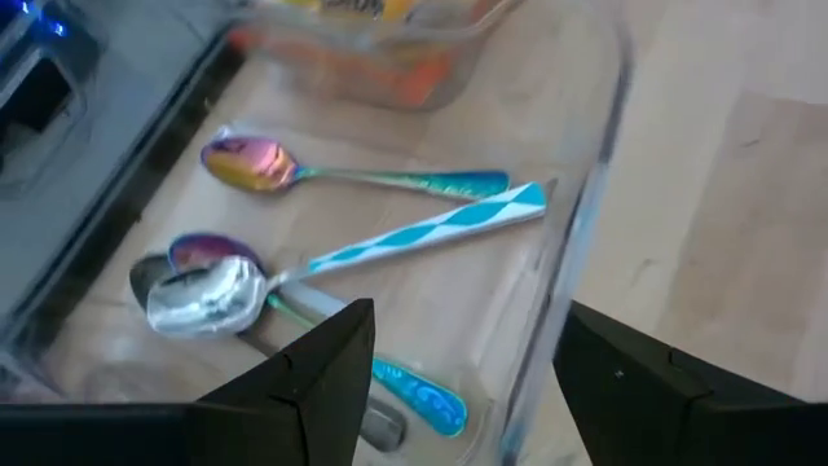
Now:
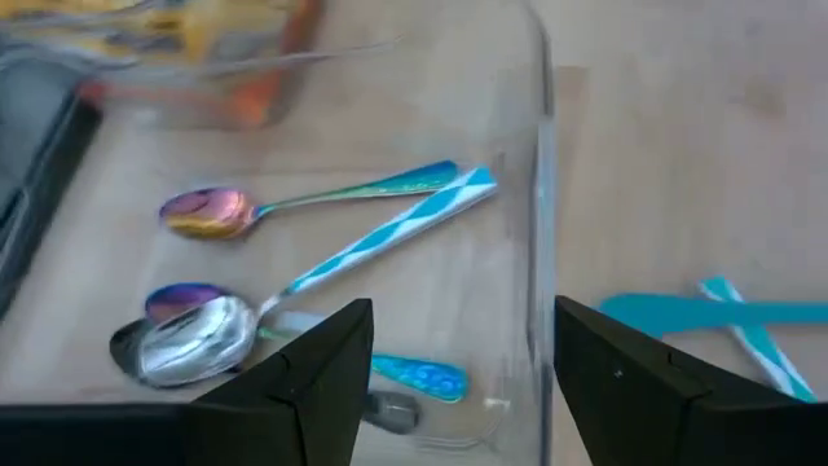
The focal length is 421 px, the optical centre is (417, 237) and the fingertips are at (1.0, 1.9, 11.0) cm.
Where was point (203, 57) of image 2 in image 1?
[399, 22]
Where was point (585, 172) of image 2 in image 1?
out of view
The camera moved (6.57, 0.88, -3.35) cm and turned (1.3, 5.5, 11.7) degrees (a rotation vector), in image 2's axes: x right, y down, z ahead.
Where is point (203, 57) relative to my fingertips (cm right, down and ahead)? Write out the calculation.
Match in image 1: (399, 22)
Lens distortion: small
Without the rotation = (399, 22) rotated by (-1.3, -5.5, -11.7) degrees = (316, 43)
Parallax in x = 316 - 203 = 113 px
Pixels from centre = 316 - 417 = -101 px
Depth = (focal length × move right - pixels from centre × move ahead) / parallax = (421 × 6.57 - (-101) × (-3.35)) / 113 = (2765.97 - 338.35) / 113 = 2427.62 / 113 = 21.5 cm
Right of the camera ≈ -11.1 cm
Down from the camera ≈ -9.3 cm
From the fingertips = (right, down, depth) - fingertips = (-11.1, -9.3, 21.5) - (1.0, 1.9, 11.0) = (-12.1, -11.2, 10.5) cm
Is that point where the fingertips would close? no
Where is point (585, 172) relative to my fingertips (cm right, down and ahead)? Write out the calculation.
Match in image 1: out of view, so can't triangulate
Depth ≈ 21.9 cm
Right of the camera = (x - centre x) × depth / focal length = (585 - 417) × 21.9 / 421 = 8.7 cm
Down from the camera = (y - centre y) × depth / focal length = (172 - 237) × 21.9 / 421 = -3.4 cm
From the fingertips = (right, down, depth) - fingertips = (8.7, -3.4, 21.9) - (1.0, 1.9, 11.0) = (7.7, -5.3, 10.9) cm
Is that point where the fingertips would close? no
